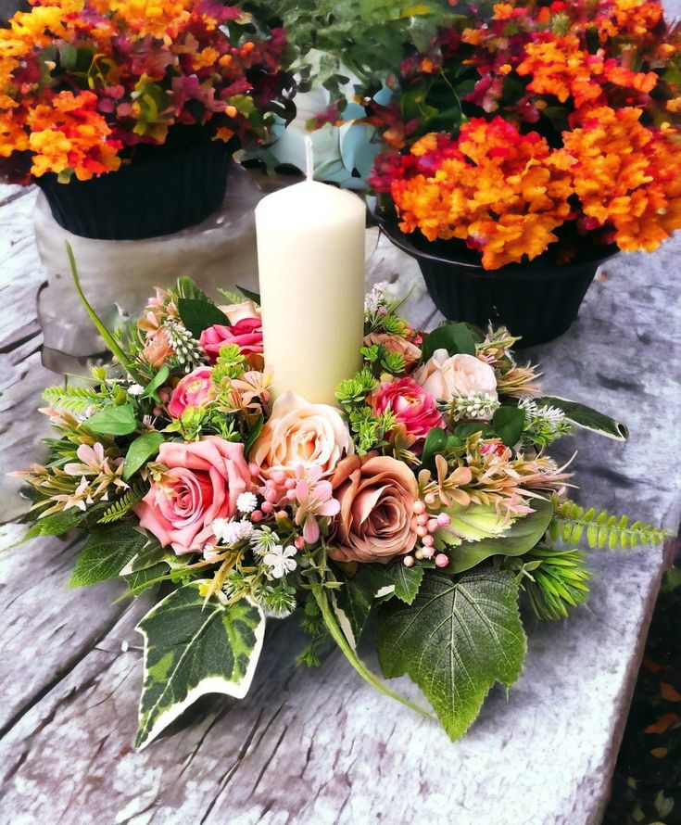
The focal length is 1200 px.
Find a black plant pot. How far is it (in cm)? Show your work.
Pixel: (503, 287)
Edge pixels: (379, 224), (581, 302)
Size in the image = √((581 − 379)² + (302 − 224)²) = 217 px
True size ≈ 17.6 cm
Depth = focal length × true size / size in the image = 1200 × 17.6 / 217 = 97.3 cm
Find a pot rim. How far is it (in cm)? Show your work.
Pixel: (479, 269)
Edge pixels: (379, 228), (612, 256)
Size in the image = √((612 − 379)² + (256 − 228)²) = 235 px
True size ≈ 18.2 cm
Depth = focal length × true size / size in the image = 1200 × 18.2 / 235 = 92.9 cm
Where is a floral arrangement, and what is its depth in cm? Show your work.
Pixel: (319, 500)
Edge pixels: (27, 472), (657, 541)
Size in the image = √((657 − 27)² + (541 − 472)²) = 634 px
True size ≈ 37.2 cm
Depth = focal length × true size / size in the image = 1200 × 37.2 / 634 = 70.4 cm
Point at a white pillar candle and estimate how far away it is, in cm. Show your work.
Pixel: (311, 287)
Edge pixels: (309, 180), (313, 402)
Size in the image = √((313 − 309)² + (402 − 180)²) = 222 px
True size ≈ 12.9 cm
Depth = focal length × true size / size in the image = 1200 × 12.9 / 222 = 69.7 cm
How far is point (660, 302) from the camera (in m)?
1.117
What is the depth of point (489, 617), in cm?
68.3
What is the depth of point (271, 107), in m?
1.073
